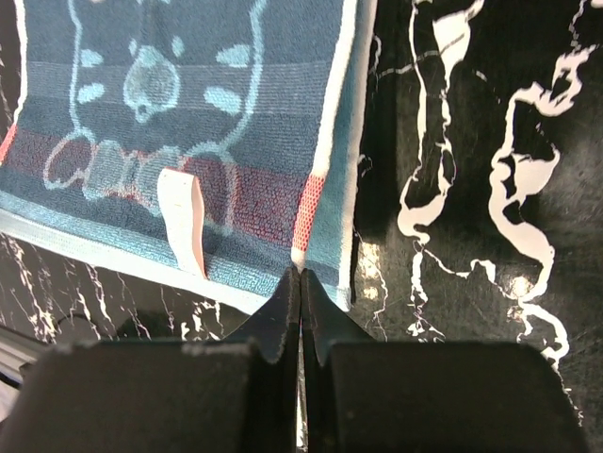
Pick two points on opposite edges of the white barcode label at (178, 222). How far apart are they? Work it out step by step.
True span ≈ 1.6 cm
Edge pixels: (165, 223), (202, 222)
Span in the image = √((202 − 165)² + (223 − 222)²) = 37 px
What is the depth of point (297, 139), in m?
0.168
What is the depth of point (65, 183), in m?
0.229
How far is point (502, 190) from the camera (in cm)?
15.1
